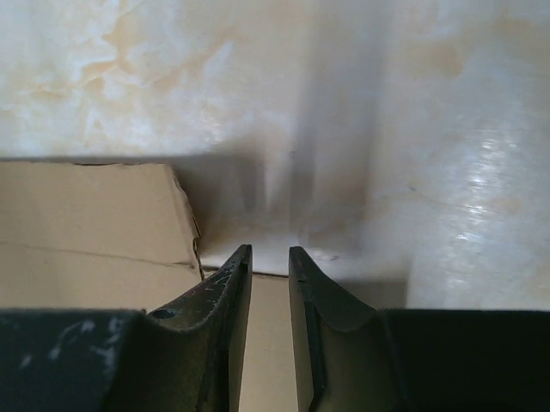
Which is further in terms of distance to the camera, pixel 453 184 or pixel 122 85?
pixel 122 85

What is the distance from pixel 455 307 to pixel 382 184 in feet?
0.213

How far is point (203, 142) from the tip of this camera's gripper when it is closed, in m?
0.057

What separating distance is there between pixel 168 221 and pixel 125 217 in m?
0.027

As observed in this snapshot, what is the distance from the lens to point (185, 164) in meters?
0.159

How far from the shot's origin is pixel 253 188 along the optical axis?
0.153m

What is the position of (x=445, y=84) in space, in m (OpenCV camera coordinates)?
(0.058, -0.042, 0.113)

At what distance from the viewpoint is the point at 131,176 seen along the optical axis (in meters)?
0.170

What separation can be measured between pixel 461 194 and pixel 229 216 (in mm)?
100

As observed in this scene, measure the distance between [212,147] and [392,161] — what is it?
7.6cm

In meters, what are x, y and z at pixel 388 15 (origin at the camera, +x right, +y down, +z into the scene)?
(0.038, -0.064, 0.110)

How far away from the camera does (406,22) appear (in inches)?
4.31

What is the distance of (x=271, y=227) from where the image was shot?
0.519ft

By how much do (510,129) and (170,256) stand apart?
0.538ft

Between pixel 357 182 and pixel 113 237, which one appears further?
pixel 113 237

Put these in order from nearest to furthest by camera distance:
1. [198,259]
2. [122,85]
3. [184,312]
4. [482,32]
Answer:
1. [184,312]
2. [482,32]
3. [122,85]
4. [198,259]

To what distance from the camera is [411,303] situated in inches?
5.96

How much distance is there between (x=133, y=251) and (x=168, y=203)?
1.67 inches

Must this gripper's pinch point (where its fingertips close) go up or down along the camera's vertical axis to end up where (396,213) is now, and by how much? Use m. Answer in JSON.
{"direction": "up", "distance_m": 0.018}

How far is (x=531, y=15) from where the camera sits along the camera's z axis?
9.9 centimetres

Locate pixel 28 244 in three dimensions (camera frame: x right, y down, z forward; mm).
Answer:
(-159, 23, 215)

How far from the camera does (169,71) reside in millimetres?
142

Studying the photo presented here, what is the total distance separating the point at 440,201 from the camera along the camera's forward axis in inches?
5.10

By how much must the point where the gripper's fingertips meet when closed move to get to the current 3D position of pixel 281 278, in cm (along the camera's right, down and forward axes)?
(0.7, 1.5, 2.0)

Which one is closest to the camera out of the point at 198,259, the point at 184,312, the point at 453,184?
the point at 184,312

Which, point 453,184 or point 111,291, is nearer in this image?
point 453,184

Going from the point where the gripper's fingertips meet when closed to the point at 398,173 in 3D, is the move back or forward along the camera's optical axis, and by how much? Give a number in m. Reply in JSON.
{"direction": "back", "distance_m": 0.019}
